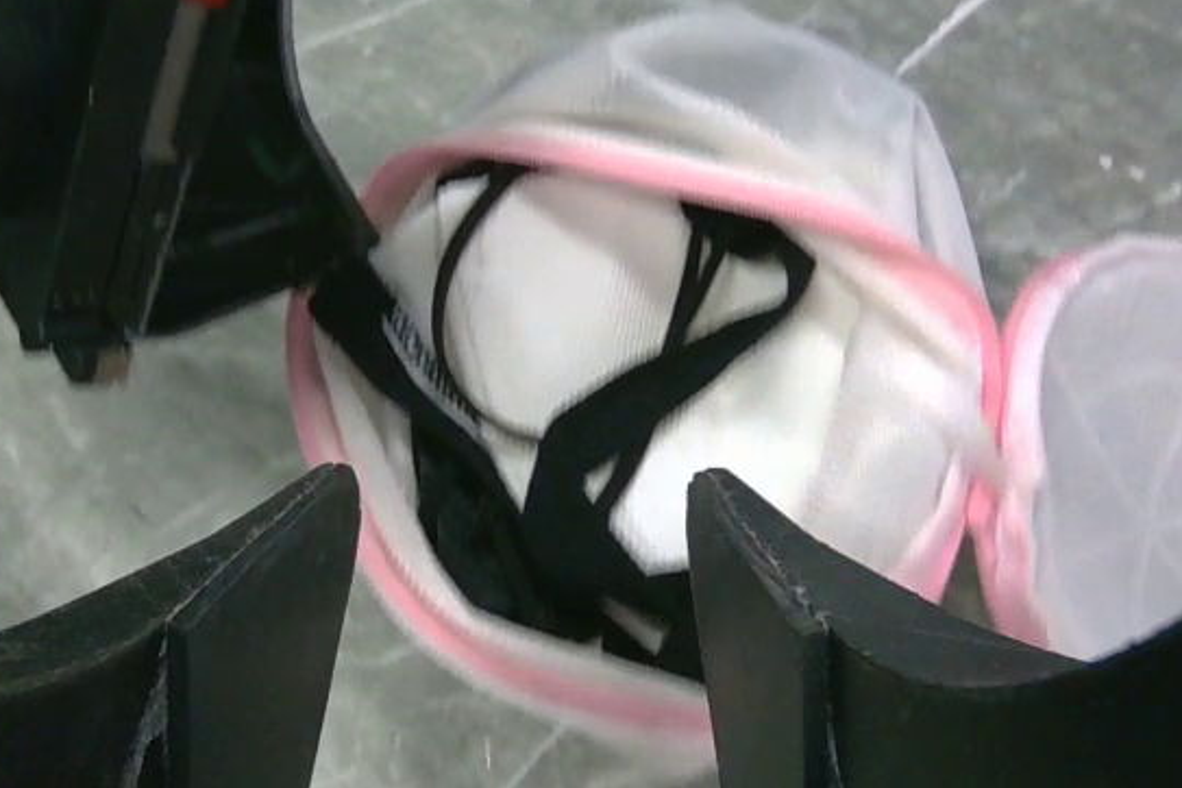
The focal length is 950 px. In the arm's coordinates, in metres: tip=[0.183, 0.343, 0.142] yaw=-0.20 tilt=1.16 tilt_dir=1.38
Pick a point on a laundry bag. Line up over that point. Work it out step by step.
Laundry bag: pixel (660, 297)
Where the gripper would land: (540, 535)
Offset right in the image ≈ 0.027 m
Offset up in the image ≈ 0.057 m
Image right, in the arm's axes = (cos(yaw), sin(yaw)) = (cos(-0.20), sin(-0.20)) = (0.980, -0.199)
Image up, in the arm's axes = (-sin(yaw), cos(yaw)) = (0.199, 0.980)
Move = offset right × image right + offset up × image up = 0.027 × (0.980, -0.199) + 0.057 × (0.199, 0.980) = (0.038, 0.050) m
Target = tip + move = (0.183, 0.343) + (0.038, 0.050) = (0.221, 0.393) m
Length of the move = √(0.038² + 0.050²) = 0.063 m
Lined up before moving (within 0.02 m)? 0.063 ≥ 0.02, so no
